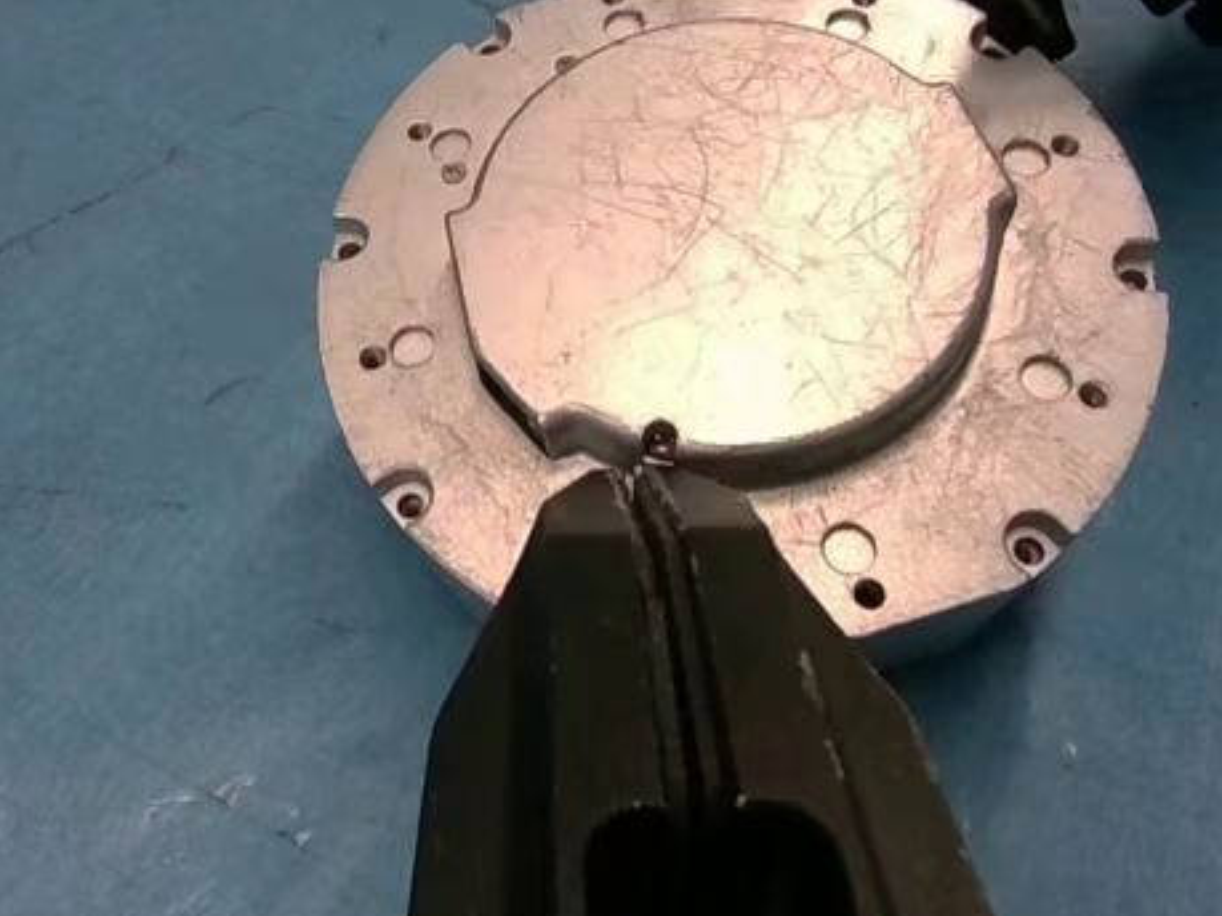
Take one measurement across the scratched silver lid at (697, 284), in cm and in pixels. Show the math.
Physical size ≈ 9.6 cm
Endpoints: (336, 239), (1165, 344)
Size in the image = sqrt((1165 - 336)^2 + (344 - 239)^2) = 836 px
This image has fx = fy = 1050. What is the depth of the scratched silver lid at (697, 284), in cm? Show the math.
Distance from the camera = focal length * physical size / size in the image = 1050 * 9.6 / 836 = 12.1 cm
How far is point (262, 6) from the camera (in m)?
0.237
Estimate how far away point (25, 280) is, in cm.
17.8
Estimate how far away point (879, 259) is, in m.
0.112
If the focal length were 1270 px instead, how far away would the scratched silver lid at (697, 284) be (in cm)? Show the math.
Distance from the camera = focal length * physical size / size in the image = 1270 * 9.6 / 836 = 14.6 cm
